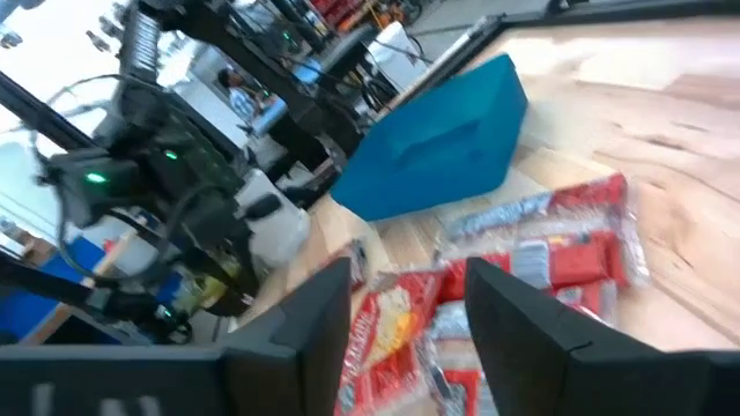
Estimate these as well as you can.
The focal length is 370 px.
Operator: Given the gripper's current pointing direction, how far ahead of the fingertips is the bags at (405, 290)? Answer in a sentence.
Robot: For the fingertips to be even with the bags at (405, 290), the arm must advance 0.206 m.
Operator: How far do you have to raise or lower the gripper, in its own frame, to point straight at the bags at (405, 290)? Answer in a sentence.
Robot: In the end effector's frame, the vertical correction needed to align with the bags at (405, 290) is 0.137 m down.
